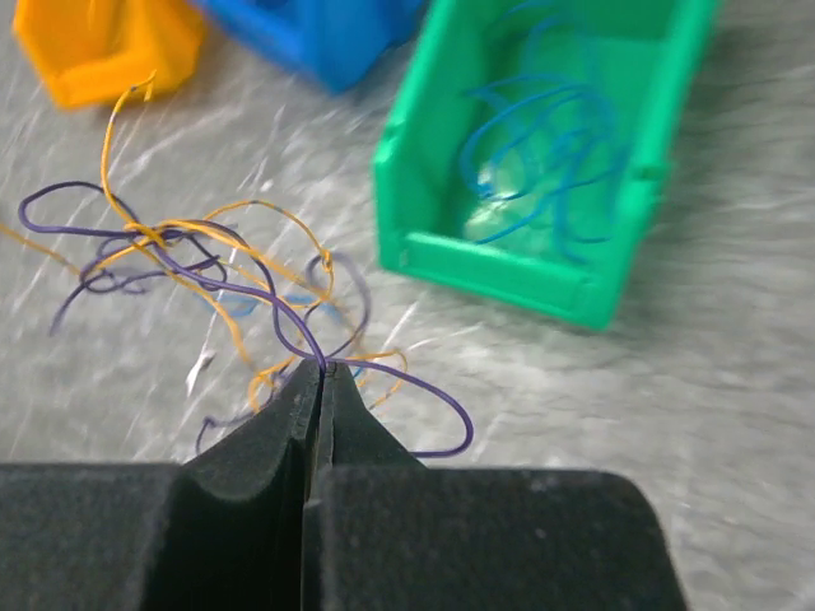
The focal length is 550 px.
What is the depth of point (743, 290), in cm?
26.5
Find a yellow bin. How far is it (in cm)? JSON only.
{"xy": [97, 43], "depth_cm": 47.2}
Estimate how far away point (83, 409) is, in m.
0.40
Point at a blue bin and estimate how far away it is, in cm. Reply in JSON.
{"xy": [321, 37], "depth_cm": 31.4}
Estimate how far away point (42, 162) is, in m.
0.48
